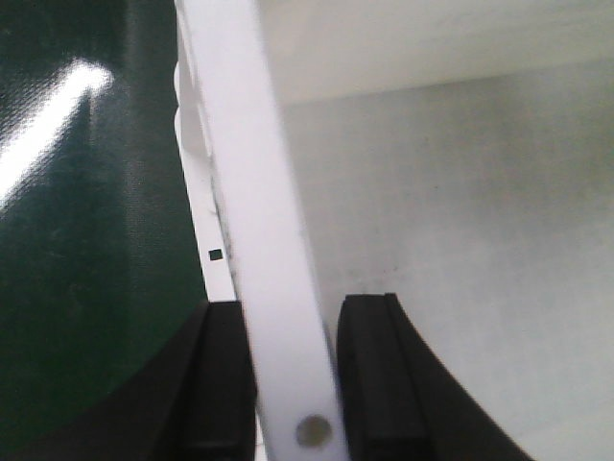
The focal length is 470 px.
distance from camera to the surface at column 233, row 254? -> roughly 0.093 metres
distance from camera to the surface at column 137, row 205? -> roughly 0.365 metres
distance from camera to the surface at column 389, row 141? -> roughly 0.336 metres
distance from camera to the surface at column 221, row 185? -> roughly 0.095 metres
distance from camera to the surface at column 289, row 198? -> roughly 0.096 metres
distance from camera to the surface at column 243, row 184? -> roughly 0.095 metres
